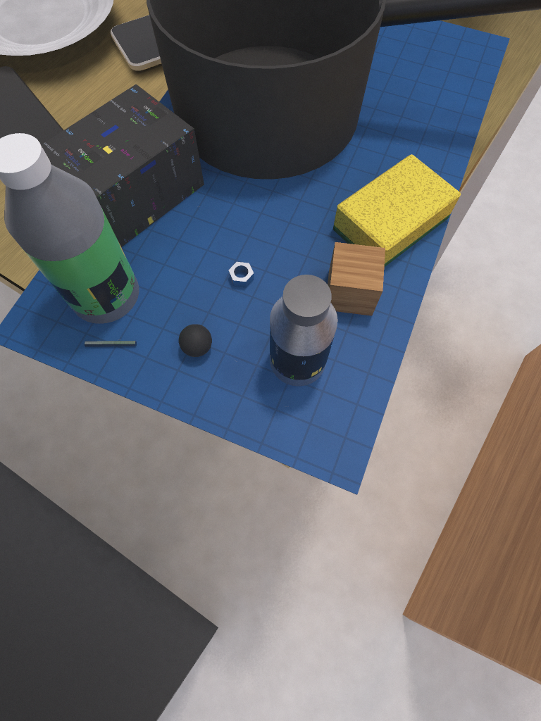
1. distance camera the sponge @ (396,208)
I need it in m. Number only.
0.399
2. what is distance of the ball @ (195,340) to the camera
I need it in m. Number only.
0.360
3. How much distance separates the camera from pixel (162,38)? I need it in m. Number only.
0.370
4. If I'm looking through this camera, how far away is pixel (104,201)? I need it in m. Number only.
0.372
5. depth of the block @ (356,277)
I need it in m. Number only.
0.364
6. Tell me how far into the scene pixel (70,134) sits, measured from the camera. I need it in m. Number only.
0.387
7. Need the closer of pixel (170,32) and pixel (185,71) to the camera.
pixel (185,71)
